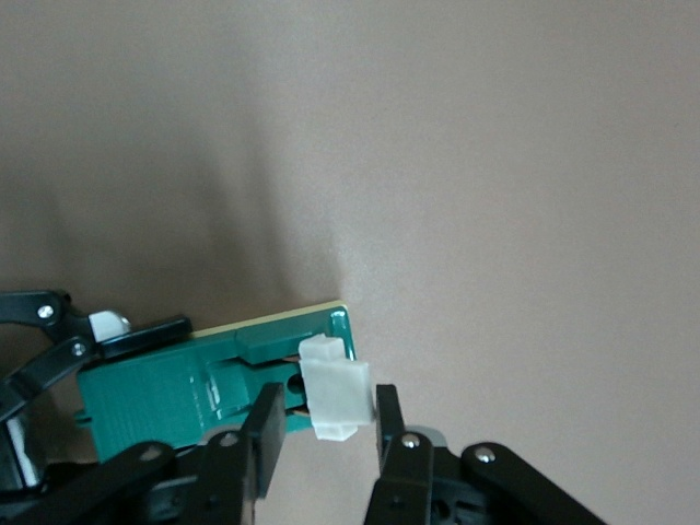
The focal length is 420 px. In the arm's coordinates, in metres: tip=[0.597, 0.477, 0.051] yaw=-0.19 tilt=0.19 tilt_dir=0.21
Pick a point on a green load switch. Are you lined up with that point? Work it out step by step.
Green load switch: pixel (168, 394)
Going straight down, the gripper lands at: (325, 418)
Error right in the image ≈ -0.064 m
Error up in the image ≈ 0.004 m
Image right, in the arm's axes = (cos(yaw), sin(yaw)) = (cos(-0.19), sin(-0.19)) = (0.982, -0.189)
Image up, in the arm's axes = (-sin(yaw), cos(yaw)) = (0.189, 0.982)
Move = error right × image right + error up × image up = -0.064 × (0.982, -0.189) + 0.004 × (0.189, 0.982) = (-0.062, 0.016) m
Goal = tip + move = (0.597, 0.477) + (-0.062, 0.016) = (0.535, 0.493) m
Length of the move = √((-0.062)² + 0.016²) = 0.064 m
Lined up (within 0.02 m)? 0.064 ≥ 0.02, so no
